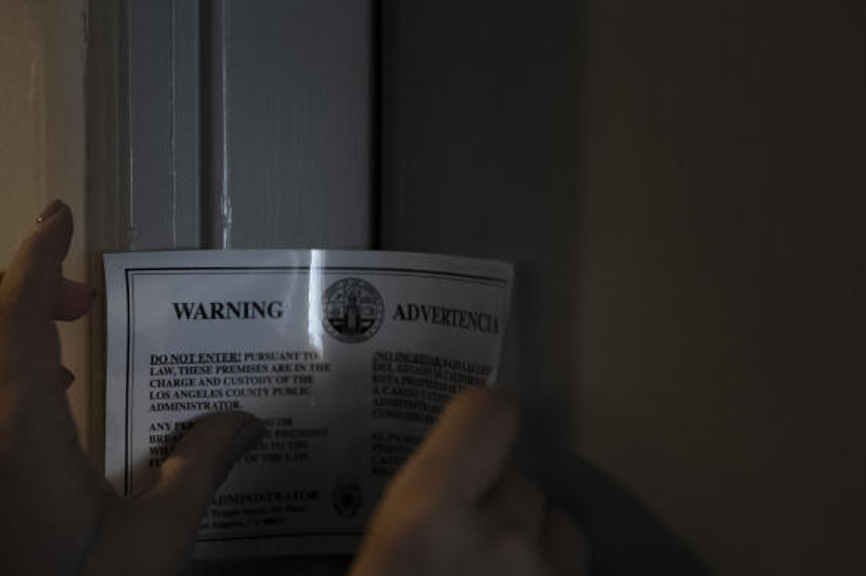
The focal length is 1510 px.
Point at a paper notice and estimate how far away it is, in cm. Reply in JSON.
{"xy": [294, 377], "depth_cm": 52.9}
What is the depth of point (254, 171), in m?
0.530
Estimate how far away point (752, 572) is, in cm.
43.7
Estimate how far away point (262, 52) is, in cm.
52.7
